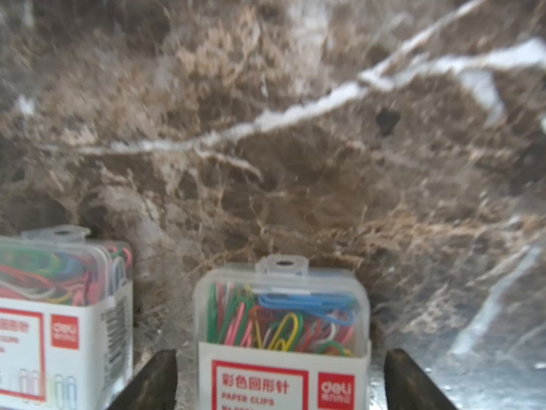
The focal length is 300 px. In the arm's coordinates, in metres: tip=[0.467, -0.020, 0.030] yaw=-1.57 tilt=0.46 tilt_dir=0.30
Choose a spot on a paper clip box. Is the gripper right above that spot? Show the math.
Paper clip box: pixel (283, 393)
Going straight down, the gripper lands at: (279, 367)
Gap right in the picture ≈ 0.003 m
Gap up in the picture ≈ -0.001 m
Picture right, in the arm's axes = (cos(yaw), sin(yaw)) = (cos(-1.57), sin(-1.57)) = (0.001, -1.000)
Picture up, in the arm's axes = (-sin(yaw), cos(yaw)) = (1.000, 0.001)
Move = gap right * picture right + gap up * picture up = 0.003 * (0.001, -1.000) + (-0.001) * (1.000, 0.001) = (-0.001, -0.003) m
Target = tip + move = (0.467, -0.020) + (-0.001, -0.003) = (0.466, -0.023) m
Length of the move = sqrt((-0.001)^2 + (-0.003)^2) = 0.003 m
Lined up (within 0.02 m)? 0.003 < 0.02, so yes
